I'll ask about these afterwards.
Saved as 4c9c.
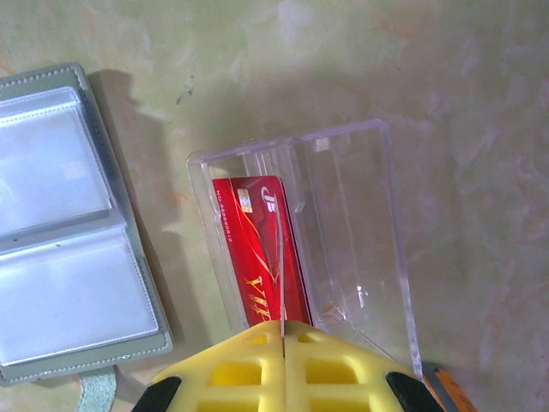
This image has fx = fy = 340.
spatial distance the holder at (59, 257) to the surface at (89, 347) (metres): 0.05
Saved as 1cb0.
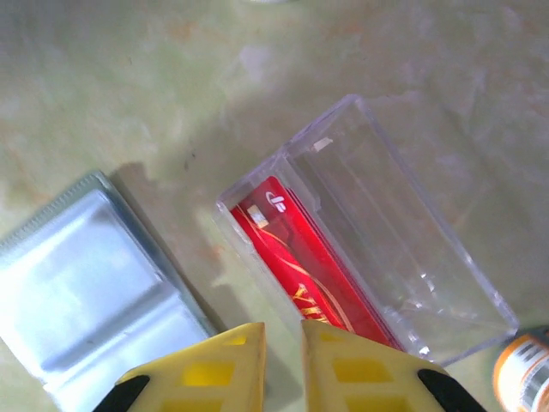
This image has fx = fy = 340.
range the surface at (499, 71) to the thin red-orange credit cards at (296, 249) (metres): 0.14
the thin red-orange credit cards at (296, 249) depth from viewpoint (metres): 0.14
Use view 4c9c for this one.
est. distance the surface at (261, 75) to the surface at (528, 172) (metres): 0.15
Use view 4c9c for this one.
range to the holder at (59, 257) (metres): 0.17
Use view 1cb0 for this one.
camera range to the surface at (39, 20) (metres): 0.19
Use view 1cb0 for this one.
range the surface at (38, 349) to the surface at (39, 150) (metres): 0.11
